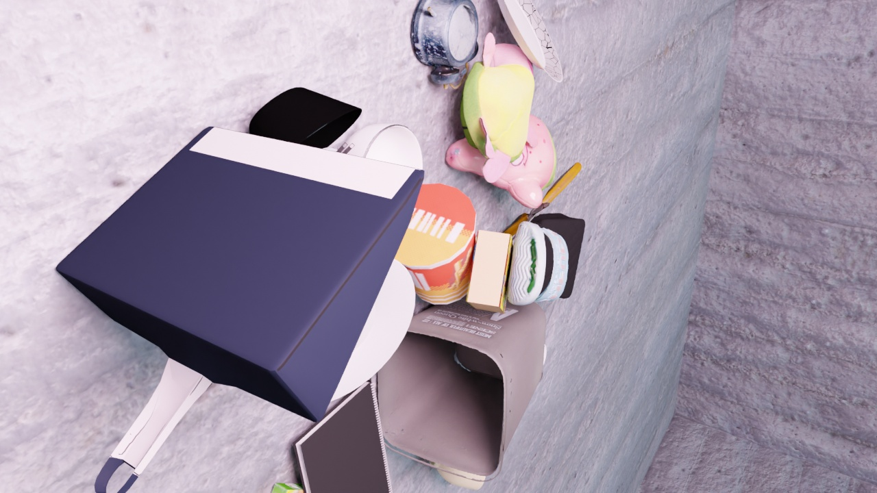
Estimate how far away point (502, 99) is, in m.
0.81
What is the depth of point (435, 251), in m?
0.75
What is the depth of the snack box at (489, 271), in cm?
81.3
